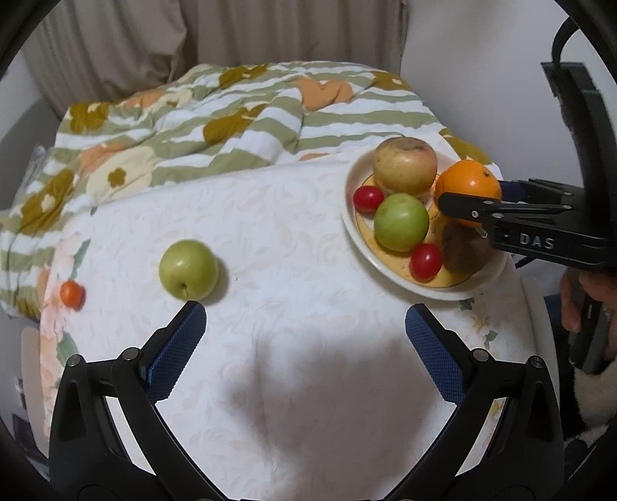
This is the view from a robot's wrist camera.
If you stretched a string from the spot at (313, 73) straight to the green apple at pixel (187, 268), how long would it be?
Roughly 101.1 cm in a straight line.
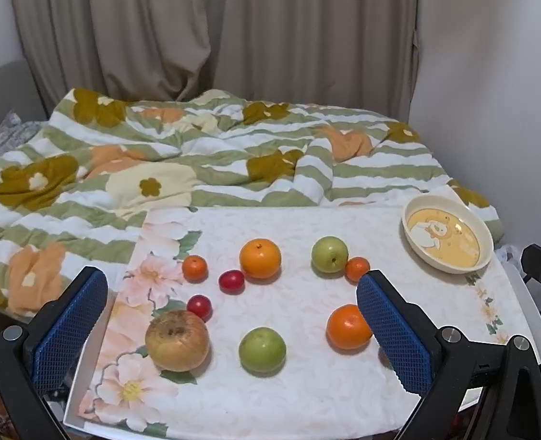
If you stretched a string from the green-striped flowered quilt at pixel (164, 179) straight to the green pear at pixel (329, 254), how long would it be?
Roughly 61.4 cm in a straight line.
